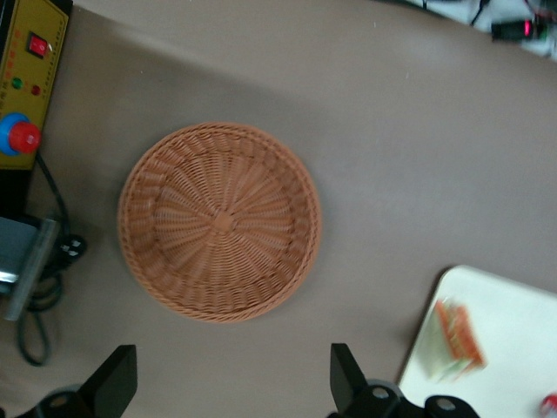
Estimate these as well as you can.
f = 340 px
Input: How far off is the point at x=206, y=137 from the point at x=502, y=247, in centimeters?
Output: ~51.7 centimeters
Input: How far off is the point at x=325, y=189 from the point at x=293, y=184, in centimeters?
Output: ~6.4 centimeters
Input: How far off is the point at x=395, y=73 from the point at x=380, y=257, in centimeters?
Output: ~29.4 centimeters
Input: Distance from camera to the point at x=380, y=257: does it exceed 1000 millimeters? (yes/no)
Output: No
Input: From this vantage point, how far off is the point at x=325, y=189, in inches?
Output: ~21.3 inches
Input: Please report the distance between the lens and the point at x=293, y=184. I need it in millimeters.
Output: ~505 millimeters
